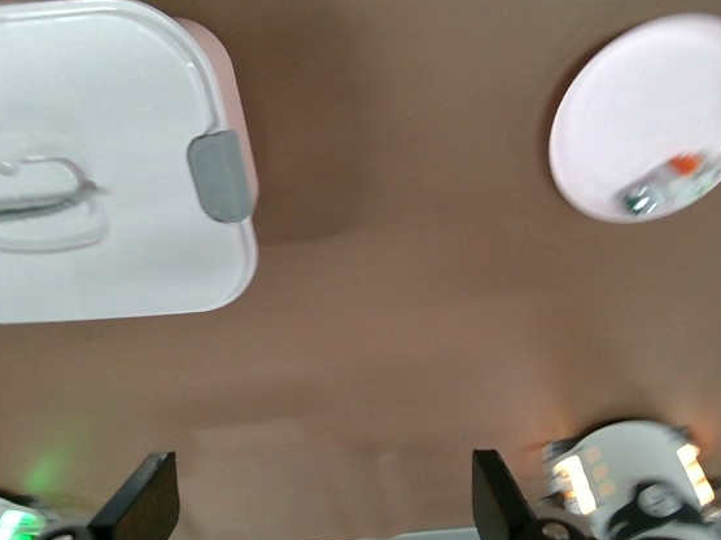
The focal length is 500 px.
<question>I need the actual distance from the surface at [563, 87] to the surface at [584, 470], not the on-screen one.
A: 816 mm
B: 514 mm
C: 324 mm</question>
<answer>B: 514 mm</answer>
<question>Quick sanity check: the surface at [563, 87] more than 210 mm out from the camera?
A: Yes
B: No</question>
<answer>A: Yes</answer>
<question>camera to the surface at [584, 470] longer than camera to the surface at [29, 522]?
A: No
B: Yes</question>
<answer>A: No</answer>
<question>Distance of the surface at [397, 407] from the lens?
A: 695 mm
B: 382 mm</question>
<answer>A: 695 mm</answer>
